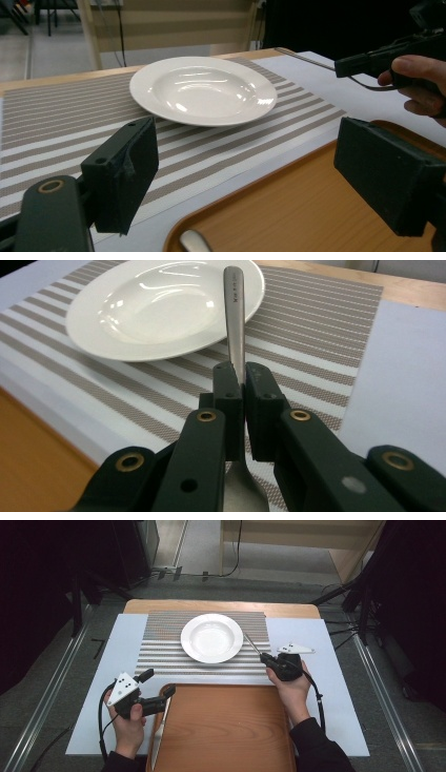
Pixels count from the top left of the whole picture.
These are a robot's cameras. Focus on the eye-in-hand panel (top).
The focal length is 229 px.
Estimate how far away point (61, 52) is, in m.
2.23
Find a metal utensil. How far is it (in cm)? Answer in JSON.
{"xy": [193, 241], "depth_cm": 17.5}
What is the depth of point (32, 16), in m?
3.02
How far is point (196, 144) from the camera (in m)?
0.28
